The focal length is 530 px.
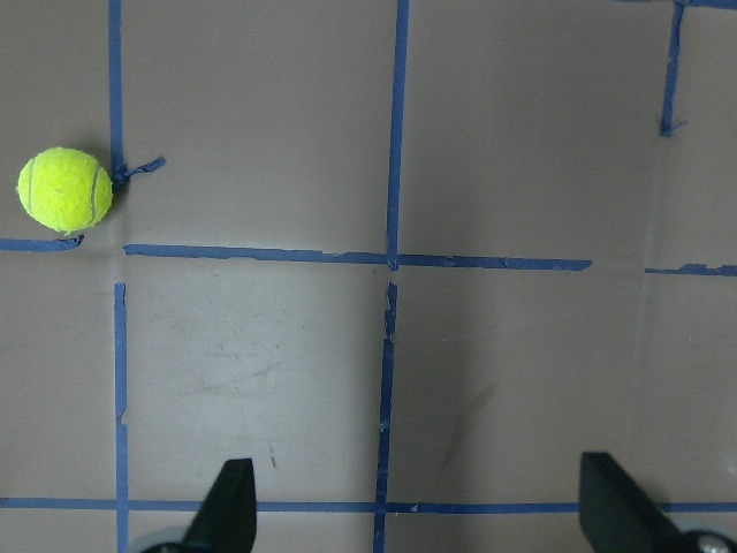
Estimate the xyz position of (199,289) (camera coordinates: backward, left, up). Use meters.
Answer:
(-0.474, 0.155, -0.013)

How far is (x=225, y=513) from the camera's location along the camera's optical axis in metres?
0.12

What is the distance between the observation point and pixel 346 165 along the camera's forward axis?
1.535ft

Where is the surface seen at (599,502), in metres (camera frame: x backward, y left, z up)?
(-0.133, -0.056, -0.057)

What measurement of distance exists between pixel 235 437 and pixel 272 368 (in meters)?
0.07

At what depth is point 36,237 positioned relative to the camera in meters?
0.46

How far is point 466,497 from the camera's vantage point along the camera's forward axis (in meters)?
0.51

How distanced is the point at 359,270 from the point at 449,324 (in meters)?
0.10

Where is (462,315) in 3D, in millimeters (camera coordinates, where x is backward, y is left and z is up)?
(-491, -82, -37)

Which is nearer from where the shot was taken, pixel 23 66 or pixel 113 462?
pixel 23 66

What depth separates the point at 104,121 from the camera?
1.480 feet

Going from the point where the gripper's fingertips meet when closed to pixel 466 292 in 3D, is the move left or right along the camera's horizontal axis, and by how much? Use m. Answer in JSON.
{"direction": "right", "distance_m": 0.074}

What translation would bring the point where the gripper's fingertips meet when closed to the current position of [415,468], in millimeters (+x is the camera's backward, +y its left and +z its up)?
(-347, -28, -125)

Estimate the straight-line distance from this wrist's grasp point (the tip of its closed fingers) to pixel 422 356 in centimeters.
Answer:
33.5

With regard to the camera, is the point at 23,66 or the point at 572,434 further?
the point at 572,434

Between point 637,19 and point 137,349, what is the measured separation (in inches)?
20.92

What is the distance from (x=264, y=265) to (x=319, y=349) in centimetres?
9.1

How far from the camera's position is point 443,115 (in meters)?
0.47

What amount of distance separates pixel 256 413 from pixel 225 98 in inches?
11.06

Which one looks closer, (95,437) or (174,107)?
(174,107)

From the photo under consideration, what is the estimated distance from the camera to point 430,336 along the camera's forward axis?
1.614ft

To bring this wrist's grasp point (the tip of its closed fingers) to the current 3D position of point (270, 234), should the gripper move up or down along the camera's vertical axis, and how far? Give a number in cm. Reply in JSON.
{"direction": "up", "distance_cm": 9.5}

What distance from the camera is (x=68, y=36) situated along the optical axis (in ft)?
1.45

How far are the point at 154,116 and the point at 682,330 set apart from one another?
51.8cm

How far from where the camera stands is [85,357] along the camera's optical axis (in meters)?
0.48
